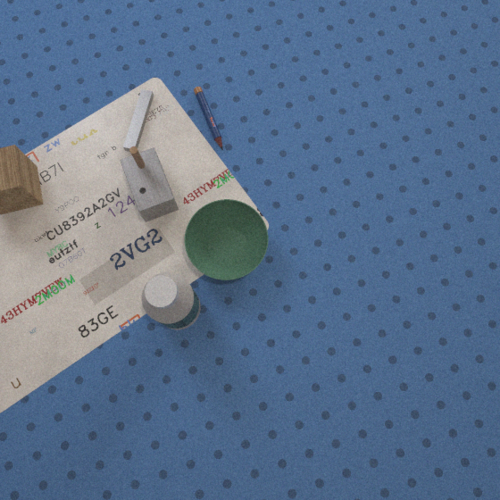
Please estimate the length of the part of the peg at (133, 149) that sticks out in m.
About 0.04 metres.
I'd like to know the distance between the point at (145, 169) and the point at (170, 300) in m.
About 0.19 metres.
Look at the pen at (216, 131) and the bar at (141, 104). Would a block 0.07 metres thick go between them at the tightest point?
No.
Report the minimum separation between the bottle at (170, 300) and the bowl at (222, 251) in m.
About 0.02 metres.
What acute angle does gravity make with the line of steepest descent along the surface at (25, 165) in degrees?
About 0 deg.
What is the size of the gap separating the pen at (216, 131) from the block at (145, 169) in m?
About 0.07 metres.
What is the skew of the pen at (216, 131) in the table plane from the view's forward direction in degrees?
About 20 deg.
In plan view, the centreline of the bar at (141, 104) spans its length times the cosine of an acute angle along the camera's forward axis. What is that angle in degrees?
About 14 deg.
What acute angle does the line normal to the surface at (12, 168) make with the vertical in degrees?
About 1 deg.
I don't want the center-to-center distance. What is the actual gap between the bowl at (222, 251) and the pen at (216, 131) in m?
About 0.08 metres.
